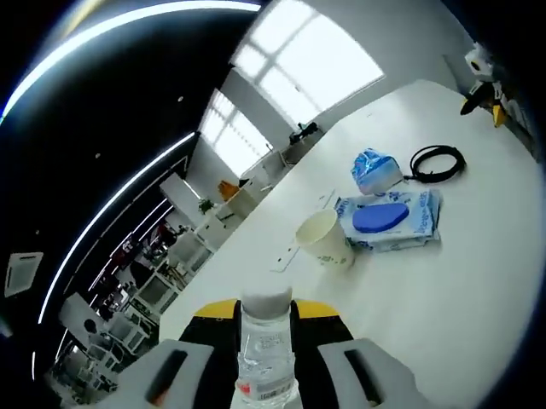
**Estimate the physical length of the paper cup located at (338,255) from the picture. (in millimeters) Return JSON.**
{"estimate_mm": 95}

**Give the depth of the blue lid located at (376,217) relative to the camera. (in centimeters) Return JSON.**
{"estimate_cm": 26.6}

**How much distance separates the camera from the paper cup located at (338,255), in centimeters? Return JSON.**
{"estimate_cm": 24.0}

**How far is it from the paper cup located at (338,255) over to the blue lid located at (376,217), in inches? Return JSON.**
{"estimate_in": 4.0}

